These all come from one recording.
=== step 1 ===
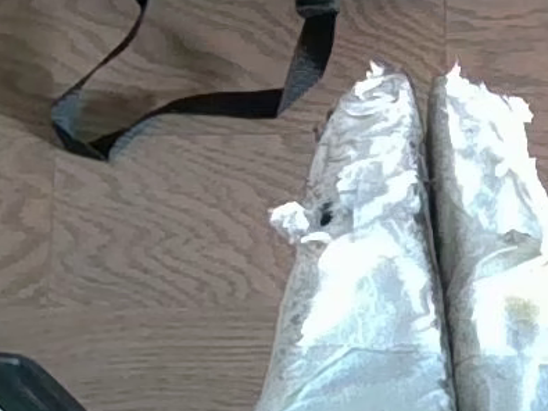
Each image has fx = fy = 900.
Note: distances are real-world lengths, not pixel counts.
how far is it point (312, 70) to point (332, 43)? 5.2 cm
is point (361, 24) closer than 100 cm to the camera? yes
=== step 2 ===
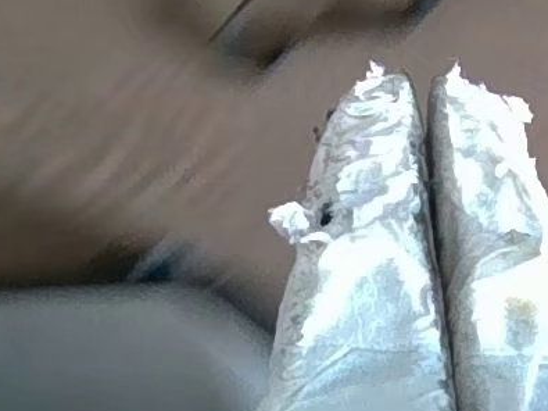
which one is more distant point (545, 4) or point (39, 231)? point (39, 231)
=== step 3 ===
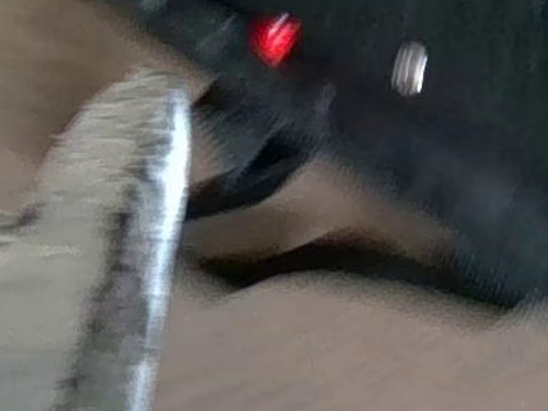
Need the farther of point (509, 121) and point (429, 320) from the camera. point (429, 320)
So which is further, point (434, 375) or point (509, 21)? point (434, 375)
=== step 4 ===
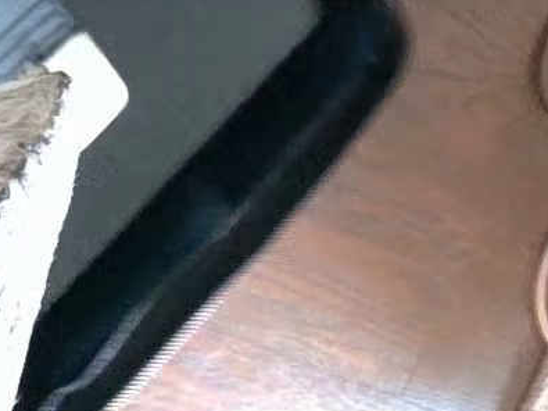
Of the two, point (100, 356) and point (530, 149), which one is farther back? point (530, 149)
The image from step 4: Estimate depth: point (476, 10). 52.9 cm
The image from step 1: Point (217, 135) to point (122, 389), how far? 19.8 cm
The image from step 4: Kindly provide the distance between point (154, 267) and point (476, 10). 34.0 cm
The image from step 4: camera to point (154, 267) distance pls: 26.0 cm
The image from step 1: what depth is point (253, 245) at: 66.9 cm
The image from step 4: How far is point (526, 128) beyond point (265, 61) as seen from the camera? 32.1 cm
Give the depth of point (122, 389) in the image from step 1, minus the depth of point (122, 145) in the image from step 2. -14.6 cm
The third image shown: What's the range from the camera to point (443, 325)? 41.7 cm
